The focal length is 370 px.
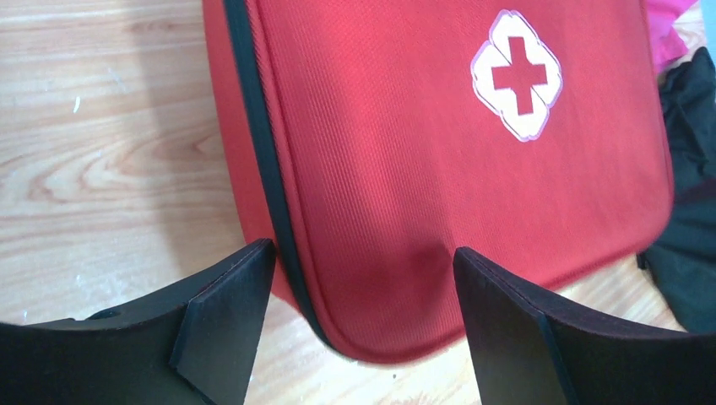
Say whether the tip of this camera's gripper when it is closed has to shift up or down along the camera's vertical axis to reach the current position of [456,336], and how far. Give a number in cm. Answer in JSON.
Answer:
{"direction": "down", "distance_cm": 3.5}

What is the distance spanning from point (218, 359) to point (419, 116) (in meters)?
0.110

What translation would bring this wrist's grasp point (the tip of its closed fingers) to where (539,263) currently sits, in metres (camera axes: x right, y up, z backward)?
(0.086, -0.009, -0.027)

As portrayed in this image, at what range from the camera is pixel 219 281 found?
3.89 inches

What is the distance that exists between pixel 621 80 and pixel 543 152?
0.086 m

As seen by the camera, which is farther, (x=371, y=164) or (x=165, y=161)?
(x=165, y=161)

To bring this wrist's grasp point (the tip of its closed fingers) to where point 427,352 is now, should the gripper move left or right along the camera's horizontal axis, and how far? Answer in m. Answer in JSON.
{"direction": "right", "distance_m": 0.026}

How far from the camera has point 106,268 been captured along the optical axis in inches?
7.26

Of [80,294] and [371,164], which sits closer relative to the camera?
[371,164]

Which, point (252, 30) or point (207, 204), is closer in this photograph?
point (252, 30)

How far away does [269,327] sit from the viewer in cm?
22.0

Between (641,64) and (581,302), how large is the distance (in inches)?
8.79

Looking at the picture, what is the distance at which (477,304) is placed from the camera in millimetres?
119

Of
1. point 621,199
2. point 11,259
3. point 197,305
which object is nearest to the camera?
point 197,305

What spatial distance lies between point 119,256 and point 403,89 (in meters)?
0.165

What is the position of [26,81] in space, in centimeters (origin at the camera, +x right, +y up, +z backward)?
(-16.1, 6.0, -17.2)

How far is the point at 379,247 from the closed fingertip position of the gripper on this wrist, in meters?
0.016

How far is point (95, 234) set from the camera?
0.183 metres

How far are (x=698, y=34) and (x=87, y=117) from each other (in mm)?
653

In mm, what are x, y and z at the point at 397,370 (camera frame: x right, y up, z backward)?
(23, -117, -259)

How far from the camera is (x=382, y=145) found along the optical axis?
0.447ft

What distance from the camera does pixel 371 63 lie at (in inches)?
5.37

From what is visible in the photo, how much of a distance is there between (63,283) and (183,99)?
0.111 meters

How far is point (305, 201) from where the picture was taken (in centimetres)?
12.3

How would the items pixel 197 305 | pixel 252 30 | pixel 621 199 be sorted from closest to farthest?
pixel 197 305, pixel 252 30, pixel 621 199

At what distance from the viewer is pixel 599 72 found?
20.6 centimetres

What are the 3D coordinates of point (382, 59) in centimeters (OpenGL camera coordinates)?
(0.7, 5.6, -13.9)
